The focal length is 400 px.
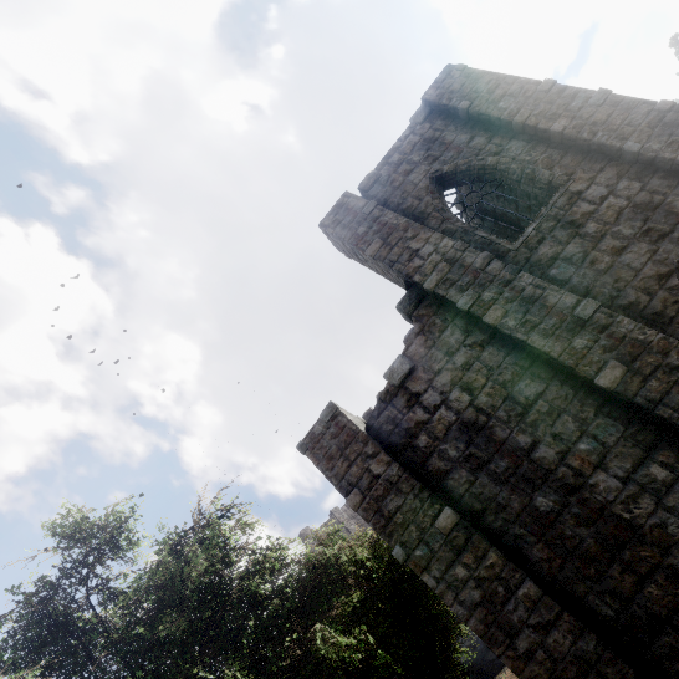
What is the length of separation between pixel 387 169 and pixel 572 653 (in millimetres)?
11455

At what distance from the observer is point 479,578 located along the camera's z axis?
664 cm

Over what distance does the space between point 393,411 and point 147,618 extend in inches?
322

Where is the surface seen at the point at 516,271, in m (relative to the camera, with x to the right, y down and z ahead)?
(3.73, -1.41, 8.22)

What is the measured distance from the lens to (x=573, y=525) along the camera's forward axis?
655 centimetres

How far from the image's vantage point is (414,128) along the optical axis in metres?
11.6

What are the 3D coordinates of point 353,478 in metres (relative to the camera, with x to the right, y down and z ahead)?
(0.33, 2.92, 8.27)

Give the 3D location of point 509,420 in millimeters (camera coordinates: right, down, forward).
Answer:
(3330, 1595, 7571)

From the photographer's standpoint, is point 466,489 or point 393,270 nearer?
point 466,489

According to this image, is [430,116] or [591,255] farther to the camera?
[430,116]

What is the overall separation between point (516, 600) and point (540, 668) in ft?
3.04

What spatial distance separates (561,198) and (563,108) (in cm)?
232

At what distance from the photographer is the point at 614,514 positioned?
635 centimetres

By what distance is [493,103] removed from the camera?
10.3m

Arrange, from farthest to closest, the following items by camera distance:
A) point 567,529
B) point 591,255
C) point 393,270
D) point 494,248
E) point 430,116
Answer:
point 430,116 → point 393,270 → point 494,248 → point 591,255 → point 567,529

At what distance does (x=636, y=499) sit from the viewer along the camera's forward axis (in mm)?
6294

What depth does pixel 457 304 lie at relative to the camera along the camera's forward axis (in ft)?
28.1

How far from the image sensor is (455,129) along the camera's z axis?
10.9 m

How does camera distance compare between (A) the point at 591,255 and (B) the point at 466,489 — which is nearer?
(B) the point at 466,489

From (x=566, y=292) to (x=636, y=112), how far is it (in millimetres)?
4496

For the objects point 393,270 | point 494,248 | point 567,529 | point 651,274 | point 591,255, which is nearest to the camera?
point 567,529

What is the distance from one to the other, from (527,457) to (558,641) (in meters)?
2.82

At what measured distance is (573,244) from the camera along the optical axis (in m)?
8.27
